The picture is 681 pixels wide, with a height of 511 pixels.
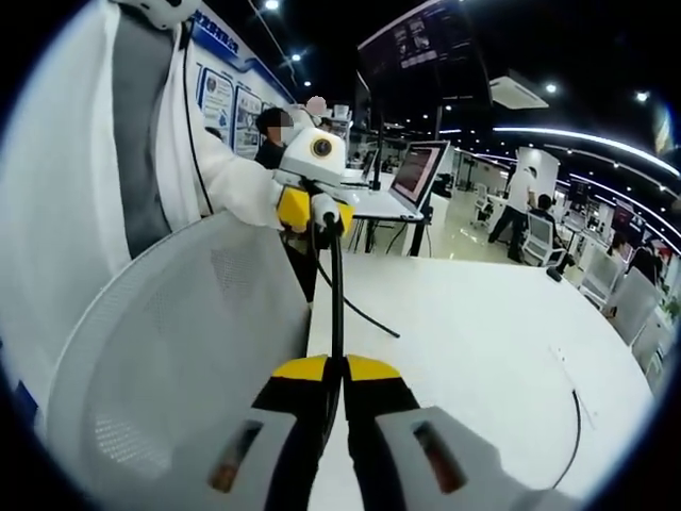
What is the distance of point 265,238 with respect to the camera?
37.0 centimetres

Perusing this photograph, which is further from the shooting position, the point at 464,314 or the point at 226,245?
the point at 464,314

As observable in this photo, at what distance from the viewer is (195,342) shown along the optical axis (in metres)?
0.192

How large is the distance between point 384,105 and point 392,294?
0.761 meters

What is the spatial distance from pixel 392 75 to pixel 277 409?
3.056 feet

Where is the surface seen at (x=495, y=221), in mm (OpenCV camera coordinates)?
(2843, -641, 3379)

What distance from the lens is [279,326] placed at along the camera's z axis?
13.76 inches

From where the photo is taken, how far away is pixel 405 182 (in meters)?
0.760

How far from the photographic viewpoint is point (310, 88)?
3.854 metres

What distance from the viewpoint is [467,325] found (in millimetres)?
431

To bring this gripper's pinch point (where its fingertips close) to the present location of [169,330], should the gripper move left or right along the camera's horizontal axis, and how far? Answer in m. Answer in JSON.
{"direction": "left", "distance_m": 0.171}

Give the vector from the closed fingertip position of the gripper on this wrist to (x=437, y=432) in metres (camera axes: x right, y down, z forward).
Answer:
(0.024, -0.012, -0.081)

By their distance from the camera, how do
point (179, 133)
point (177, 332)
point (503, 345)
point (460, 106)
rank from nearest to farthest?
1. point (177, 332)
2. point (179, 133)
3. point (503, 345)
4. point (460, 106)

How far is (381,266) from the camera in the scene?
64.6cm

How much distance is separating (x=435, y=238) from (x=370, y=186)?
107.1 centimetres

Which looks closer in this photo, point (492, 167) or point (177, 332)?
point (177, 332)

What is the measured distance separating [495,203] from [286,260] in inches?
170.99

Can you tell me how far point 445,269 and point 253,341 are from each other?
1.973 feet

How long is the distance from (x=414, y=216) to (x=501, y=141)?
5860 mm

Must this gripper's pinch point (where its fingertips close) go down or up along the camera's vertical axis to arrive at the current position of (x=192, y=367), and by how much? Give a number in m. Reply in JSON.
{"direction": "down", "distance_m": 0.054}

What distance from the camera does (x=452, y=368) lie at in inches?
12.81

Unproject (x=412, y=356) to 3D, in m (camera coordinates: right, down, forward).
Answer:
(0.127, 0.176, 0.356)

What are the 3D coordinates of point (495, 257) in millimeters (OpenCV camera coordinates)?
(2304, 4, 2769)

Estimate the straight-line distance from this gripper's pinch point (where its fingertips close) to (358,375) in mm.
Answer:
38

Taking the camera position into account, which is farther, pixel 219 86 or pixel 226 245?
pixel 219 86

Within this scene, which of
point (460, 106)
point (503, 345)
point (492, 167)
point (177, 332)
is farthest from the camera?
point (492, 167)

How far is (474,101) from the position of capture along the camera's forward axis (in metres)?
0.393
